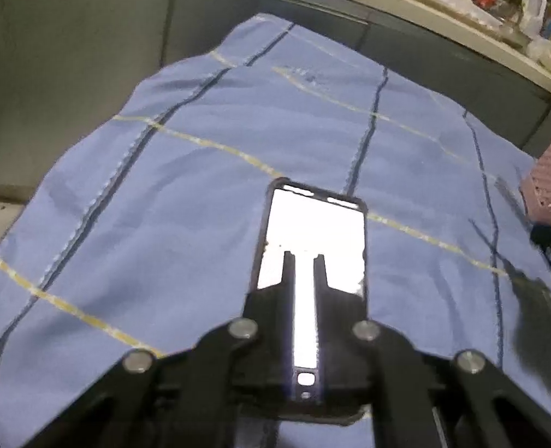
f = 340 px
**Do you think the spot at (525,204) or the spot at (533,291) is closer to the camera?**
the spot at (533,291)

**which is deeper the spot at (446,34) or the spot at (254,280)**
the spot at (446,34)

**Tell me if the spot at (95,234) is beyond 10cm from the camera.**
yes

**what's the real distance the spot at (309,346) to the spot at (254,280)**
12.1cm

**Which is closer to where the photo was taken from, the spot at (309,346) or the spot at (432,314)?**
the spot at (309,346)

